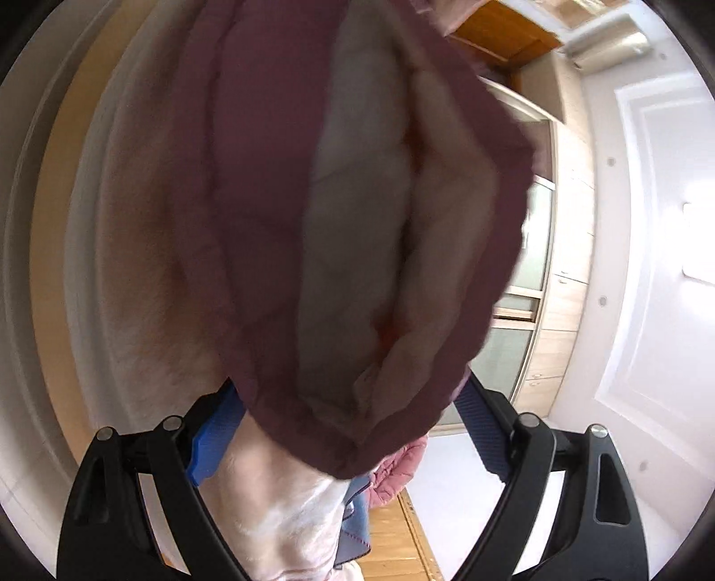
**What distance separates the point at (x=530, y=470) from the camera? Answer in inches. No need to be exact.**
Estimated at 2 inches.

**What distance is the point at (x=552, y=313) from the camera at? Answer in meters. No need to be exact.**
I'd say 1.56 meters.

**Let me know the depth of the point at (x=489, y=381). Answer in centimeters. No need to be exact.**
That's 162 centimeters.

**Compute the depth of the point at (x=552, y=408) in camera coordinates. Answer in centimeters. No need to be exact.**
Roughly 173 centimeters from the viewpoint.

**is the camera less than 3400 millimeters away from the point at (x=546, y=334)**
yes

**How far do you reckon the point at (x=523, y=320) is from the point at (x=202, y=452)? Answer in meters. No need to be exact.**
1.93 meters or so.

